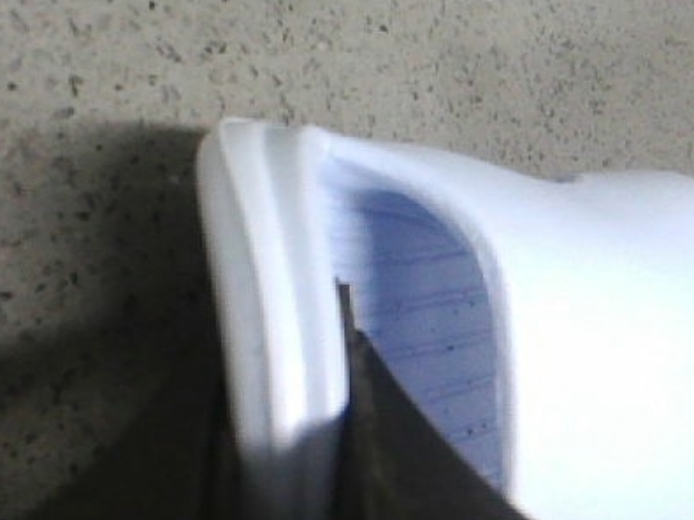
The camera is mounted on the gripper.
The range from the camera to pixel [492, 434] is 6.0 inches.
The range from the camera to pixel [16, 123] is 5.0 inches.
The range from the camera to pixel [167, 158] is 5.8 inches.
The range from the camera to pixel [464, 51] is 8.9 inches.
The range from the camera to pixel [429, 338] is 6.3 inches.
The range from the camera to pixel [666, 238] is 6.7 inches.
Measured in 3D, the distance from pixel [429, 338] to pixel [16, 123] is 3.2 inches.
